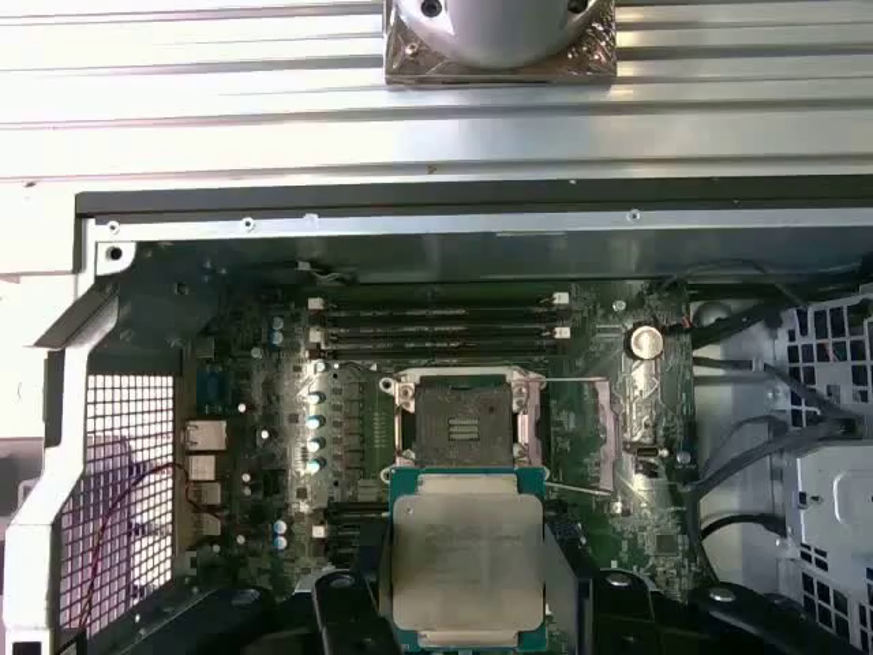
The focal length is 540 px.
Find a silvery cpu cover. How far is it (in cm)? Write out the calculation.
Pixel: (441, 41)
Opposite edges: (386, 42), (614, 42)
Apparent span = 614 - 386 = 228 px
Real span: about 15.5 cm
Distance from the camera = focal length * real span / apparent span = 540 * 15.5 / 228 = 36.7 cm
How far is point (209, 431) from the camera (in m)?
0.308
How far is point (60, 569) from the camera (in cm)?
20.2
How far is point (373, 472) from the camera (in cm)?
33.3
